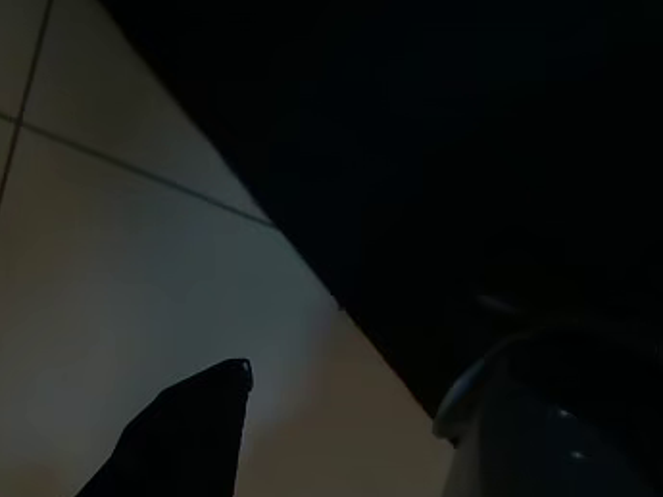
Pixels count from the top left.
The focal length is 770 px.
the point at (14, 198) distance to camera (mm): 621
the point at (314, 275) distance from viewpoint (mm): 586
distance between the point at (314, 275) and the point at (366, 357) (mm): 74
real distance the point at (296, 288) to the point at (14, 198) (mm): 227
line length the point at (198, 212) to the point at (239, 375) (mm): 503
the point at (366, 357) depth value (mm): 586
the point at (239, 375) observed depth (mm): 106
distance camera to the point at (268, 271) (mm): 594
